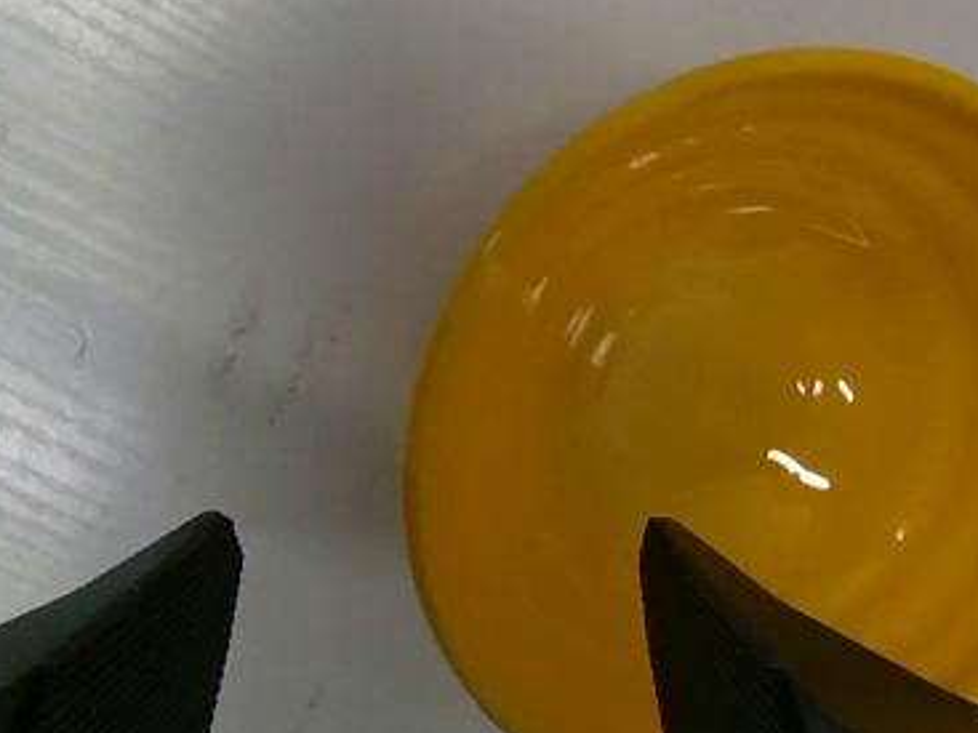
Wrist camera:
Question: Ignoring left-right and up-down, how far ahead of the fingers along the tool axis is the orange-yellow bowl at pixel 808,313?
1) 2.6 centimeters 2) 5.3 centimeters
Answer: 2

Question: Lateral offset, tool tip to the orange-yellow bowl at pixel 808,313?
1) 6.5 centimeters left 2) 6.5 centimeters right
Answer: 2

